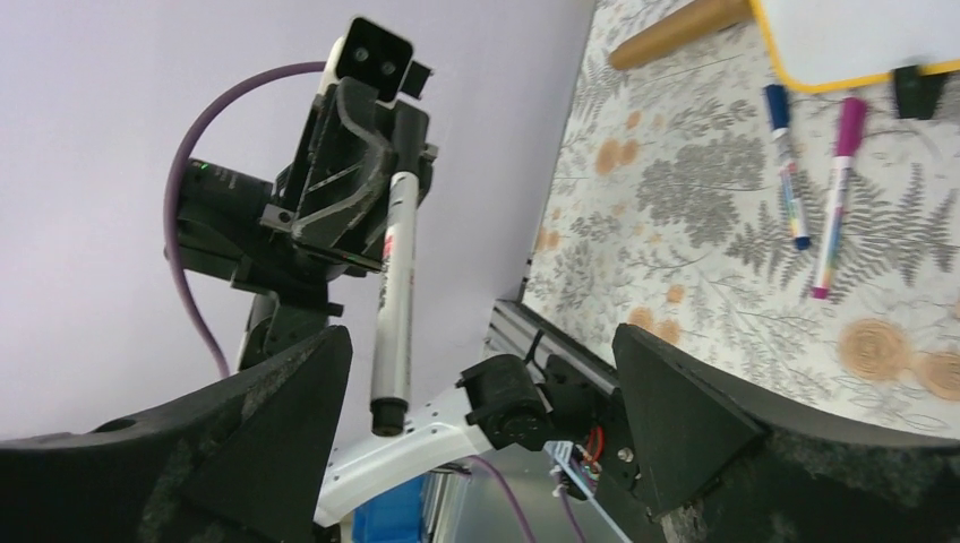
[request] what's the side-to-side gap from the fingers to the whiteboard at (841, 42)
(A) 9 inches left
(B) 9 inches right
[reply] (B) 9 inches right
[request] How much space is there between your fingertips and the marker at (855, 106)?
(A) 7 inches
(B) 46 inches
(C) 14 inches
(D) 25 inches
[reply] (C) 14 inches
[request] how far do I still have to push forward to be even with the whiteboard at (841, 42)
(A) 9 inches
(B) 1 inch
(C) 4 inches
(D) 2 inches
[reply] (A) 9 inches
